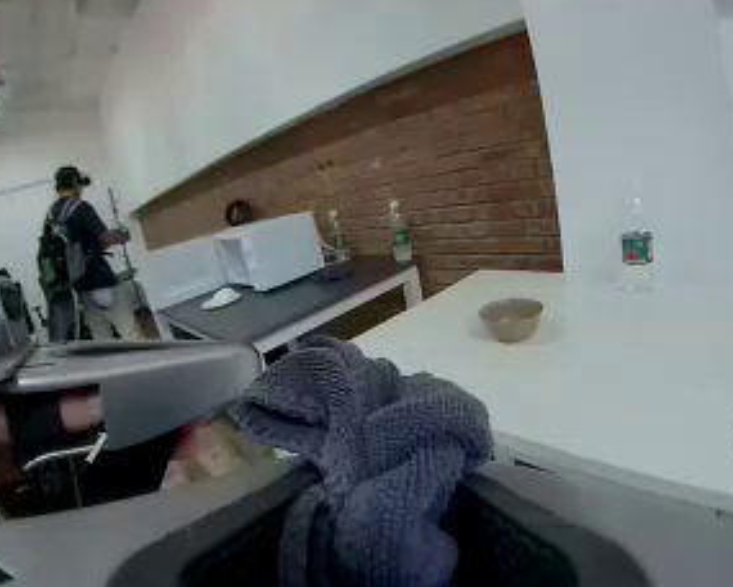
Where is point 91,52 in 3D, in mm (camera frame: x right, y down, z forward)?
(-3002, -2512, 3259)

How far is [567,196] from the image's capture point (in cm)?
82.7

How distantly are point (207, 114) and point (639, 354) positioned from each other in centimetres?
244.5

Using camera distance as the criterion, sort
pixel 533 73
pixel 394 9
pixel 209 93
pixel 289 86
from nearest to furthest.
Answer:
pixel 533 73 → pixel 394 9 → pixel 289 86 → pixel 209 93

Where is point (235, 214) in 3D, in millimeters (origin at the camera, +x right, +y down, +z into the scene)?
(-828, -485, 2352)

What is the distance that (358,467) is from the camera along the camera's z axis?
9.3 centimetres

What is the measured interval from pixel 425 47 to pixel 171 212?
3370 millimetres

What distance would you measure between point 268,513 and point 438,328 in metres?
0.696

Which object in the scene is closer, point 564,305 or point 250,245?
point 564,305

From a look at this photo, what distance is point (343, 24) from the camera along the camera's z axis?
3.890ft

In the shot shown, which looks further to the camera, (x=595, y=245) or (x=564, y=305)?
(x=595, y=245)

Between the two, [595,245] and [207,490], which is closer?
[207,490]

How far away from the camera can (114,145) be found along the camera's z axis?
4293 mm

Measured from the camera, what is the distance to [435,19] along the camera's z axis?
942mm

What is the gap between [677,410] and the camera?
0.367m

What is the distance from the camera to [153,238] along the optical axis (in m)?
4.506

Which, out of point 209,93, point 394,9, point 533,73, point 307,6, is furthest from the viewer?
point 209,93

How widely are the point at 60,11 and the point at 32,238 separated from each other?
2.783m

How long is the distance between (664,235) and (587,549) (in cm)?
88.1

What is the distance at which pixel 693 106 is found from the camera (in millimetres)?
562

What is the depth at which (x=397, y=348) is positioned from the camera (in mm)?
715

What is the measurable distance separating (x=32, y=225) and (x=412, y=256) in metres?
5.059

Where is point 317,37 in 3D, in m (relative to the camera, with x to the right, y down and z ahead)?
(-0.196, -0.968, 1.294)
